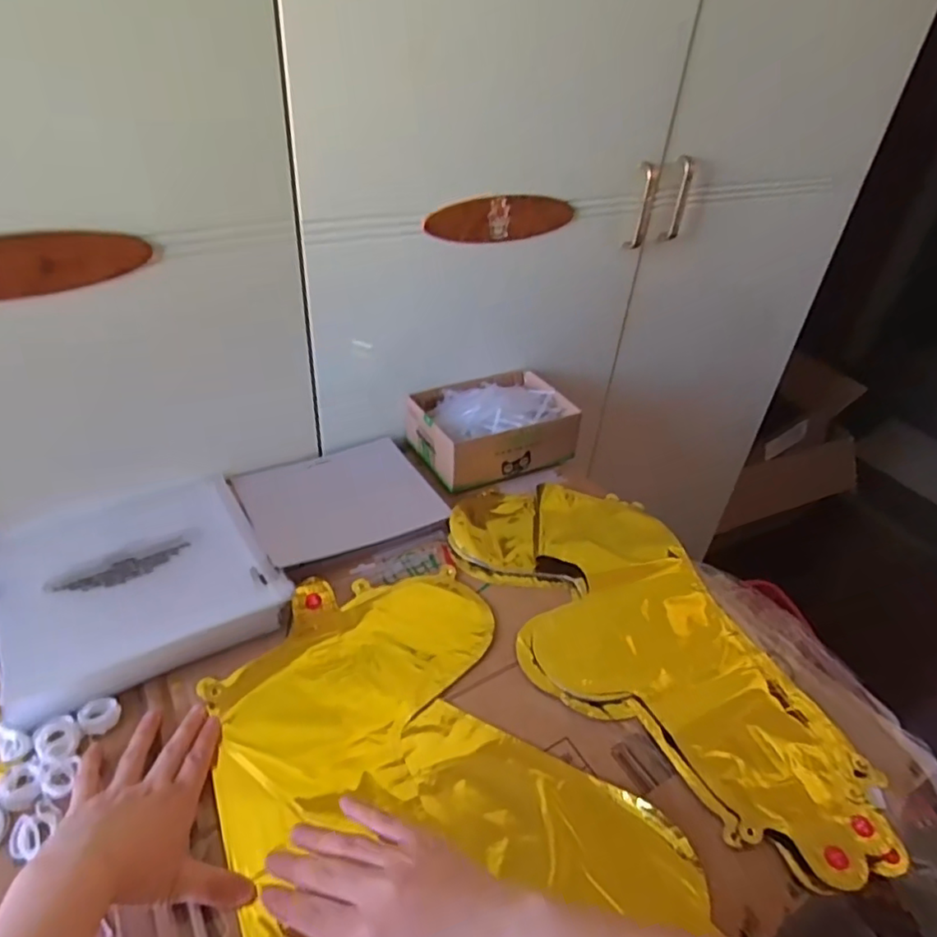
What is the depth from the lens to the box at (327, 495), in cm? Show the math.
Edge pixels: (252, 528), (428, 481)
Real span parallel to the image plane ≈ 20.3 cm
Span in pixels = √((428 - 252)² + (528 - 481)²) = 182 px
Focal length ≈ 610 px
Distance from the camera = focal length · real span / span in pixels = 610 · 20.3 / 182 = 68.0 cm
